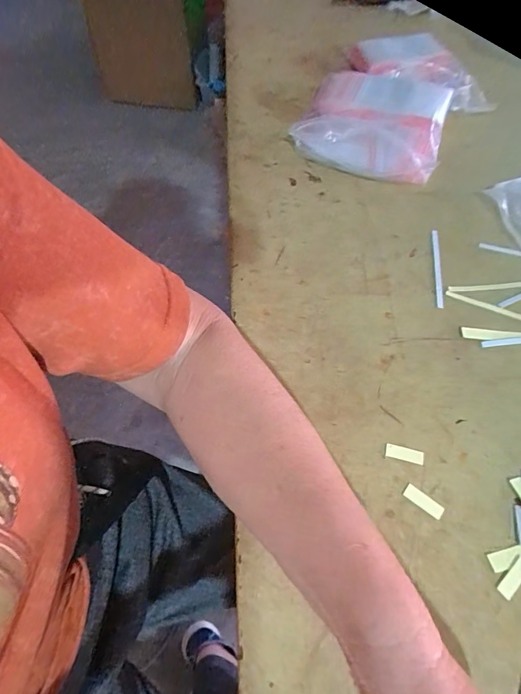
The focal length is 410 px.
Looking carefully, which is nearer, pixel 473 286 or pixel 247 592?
pixel 247 592

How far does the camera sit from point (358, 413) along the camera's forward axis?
1.052 ft

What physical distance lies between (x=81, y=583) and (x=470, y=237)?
0.475 meters

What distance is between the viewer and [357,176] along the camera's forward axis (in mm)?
447

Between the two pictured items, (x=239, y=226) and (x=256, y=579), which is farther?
(x=239, y=226)

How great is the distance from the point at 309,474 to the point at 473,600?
0.146 metres

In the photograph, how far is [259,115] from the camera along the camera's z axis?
1.676ft

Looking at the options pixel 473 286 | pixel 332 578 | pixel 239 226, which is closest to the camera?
pixel 332 578

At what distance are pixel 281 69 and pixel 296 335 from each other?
362mm

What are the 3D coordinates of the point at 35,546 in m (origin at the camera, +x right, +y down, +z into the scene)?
(-0.137, 0.121, 0.248)

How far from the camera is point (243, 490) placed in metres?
0.236

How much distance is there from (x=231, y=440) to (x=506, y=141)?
1.633 ft

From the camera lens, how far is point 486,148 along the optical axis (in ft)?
1.594

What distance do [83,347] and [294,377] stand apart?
16.5 cm

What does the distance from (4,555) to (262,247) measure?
0.313 m

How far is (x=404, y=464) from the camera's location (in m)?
0.301

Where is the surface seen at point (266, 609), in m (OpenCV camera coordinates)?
(0.004, 0.164, 0.256)

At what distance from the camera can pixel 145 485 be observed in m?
0.450

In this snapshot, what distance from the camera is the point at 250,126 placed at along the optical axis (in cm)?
50.7

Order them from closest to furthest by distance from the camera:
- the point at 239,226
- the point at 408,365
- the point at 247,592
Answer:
the point at 247,592 < the point at 408,365 < the point at 239,226

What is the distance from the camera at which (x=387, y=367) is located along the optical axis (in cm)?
34.0

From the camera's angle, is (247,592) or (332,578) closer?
(332,578)

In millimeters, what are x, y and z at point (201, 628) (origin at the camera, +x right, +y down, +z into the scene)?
(-114, 549, 796)
